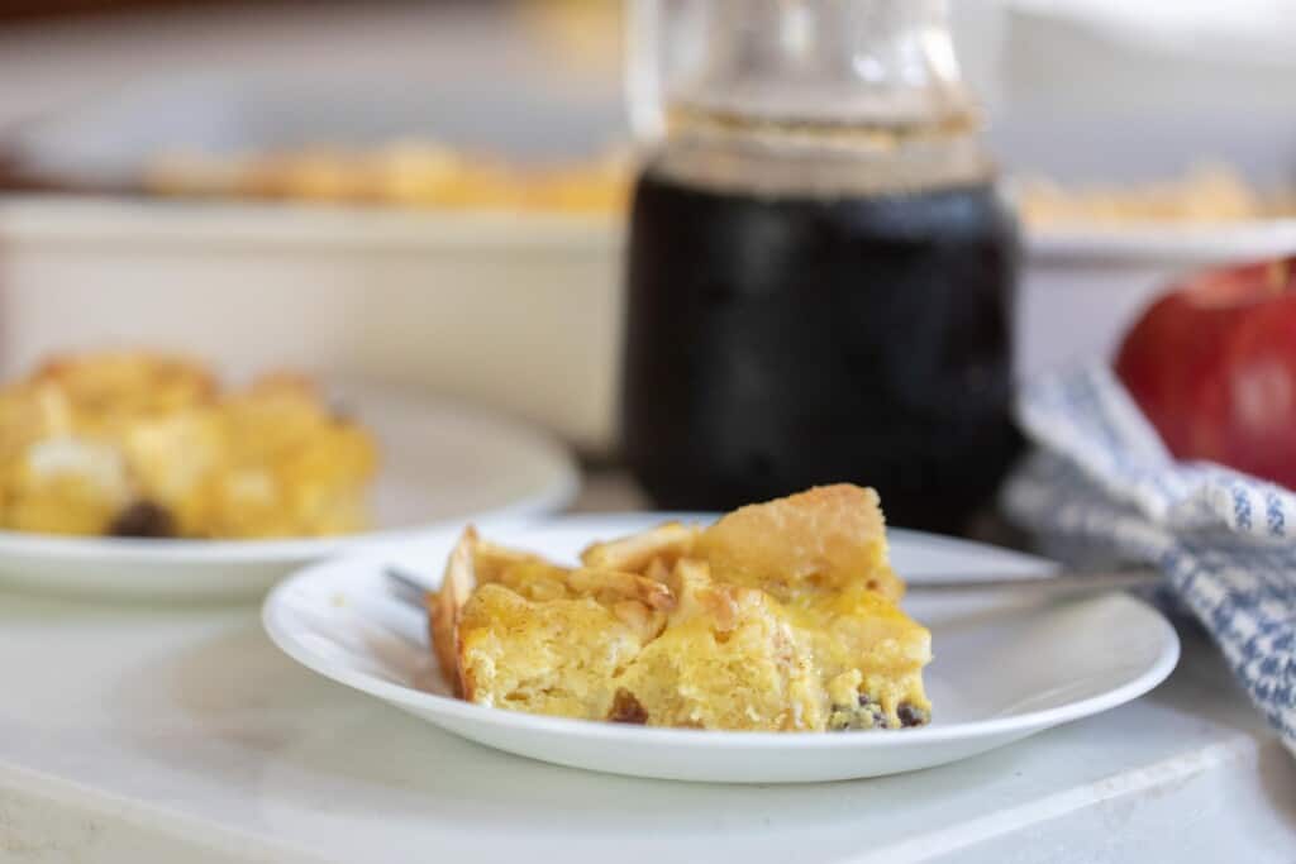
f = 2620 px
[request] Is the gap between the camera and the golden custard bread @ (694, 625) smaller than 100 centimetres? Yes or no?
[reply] Yes
